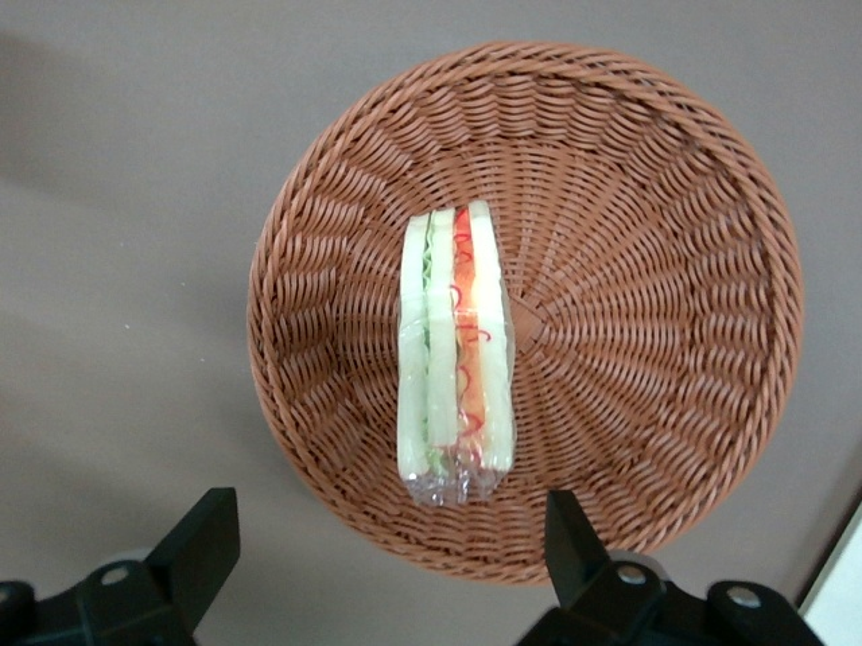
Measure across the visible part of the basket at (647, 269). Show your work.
True size ≈ 29.3 cm
Edges: (256, 388), (792, 231)
Size in pixels = √((792 - 256)² + (388 - 231)²) = 559 px
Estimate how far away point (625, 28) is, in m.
0.301
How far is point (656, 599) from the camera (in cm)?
9.7
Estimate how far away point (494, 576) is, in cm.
30.4
